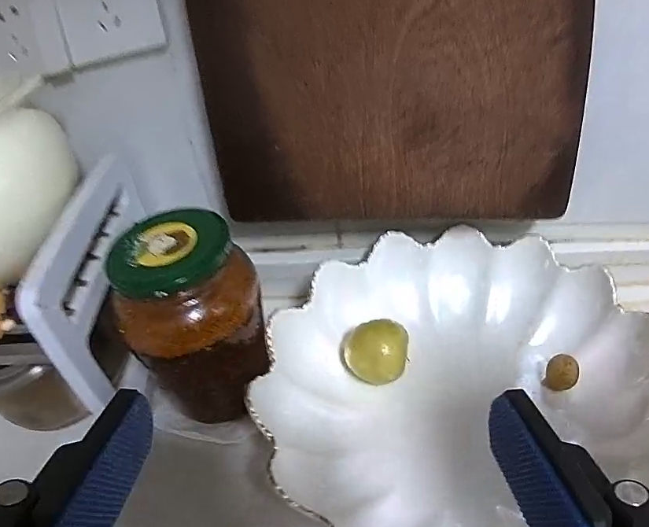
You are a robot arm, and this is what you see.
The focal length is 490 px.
which one is more distant the point at (441,212) or the point at (185,501)
Answer: the point at (441,212)
which one is more distant the point at (145,358) or the point at (362,385)
Answer: the point at (362,385)
which one is more distant the point at (494,248) or the point at (486,99)
Answer: the point at (494,248)
What distance separates the point at (494,248) from the point at (185,501)?
Answer: approx. 0.310 m
Looking at this photo, what's the depth of the point at (240,230)?
Answer: approx. 0.426 m
